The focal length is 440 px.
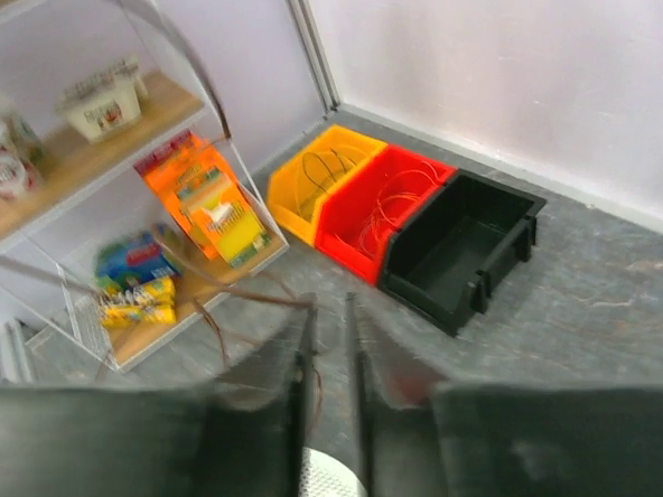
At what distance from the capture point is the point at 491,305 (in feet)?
1.67

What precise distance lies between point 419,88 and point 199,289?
1.561 feet

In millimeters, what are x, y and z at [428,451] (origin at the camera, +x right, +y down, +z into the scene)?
(9, 19, 40)

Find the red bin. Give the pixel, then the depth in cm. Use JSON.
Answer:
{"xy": [389, 202], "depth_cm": 65.8}

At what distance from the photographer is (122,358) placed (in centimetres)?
61.2

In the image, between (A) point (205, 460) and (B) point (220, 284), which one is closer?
(A) point (205, 460)

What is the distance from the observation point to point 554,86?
1.743 ft

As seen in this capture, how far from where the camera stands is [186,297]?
650mm

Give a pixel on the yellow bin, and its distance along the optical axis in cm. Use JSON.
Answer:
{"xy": [316, 174], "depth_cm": 70.5}

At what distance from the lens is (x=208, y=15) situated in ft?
2.36

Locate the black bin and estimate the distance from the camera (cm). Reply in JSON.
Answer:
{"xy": [461, 246], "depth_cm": 57.4}

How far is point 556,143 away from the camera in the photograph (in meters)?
0.58

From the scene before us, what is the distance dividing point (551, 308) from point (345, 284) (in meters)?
0.25

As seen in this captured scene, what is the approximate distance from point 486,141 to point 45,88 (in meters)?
0.64

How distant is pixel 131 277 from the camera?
0.65 metres

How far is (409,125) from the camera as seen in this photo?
2.630ft

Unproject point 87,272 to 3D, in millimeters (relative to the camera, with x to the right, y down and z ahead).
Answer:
(-391, 39, 703)

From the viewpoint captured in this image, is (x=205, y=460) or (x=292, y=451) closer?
(x=205, y=460)

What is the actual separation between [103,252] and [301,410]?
2.262ft

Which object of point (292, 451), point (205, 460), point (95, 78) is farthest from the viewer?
point (95, 78)
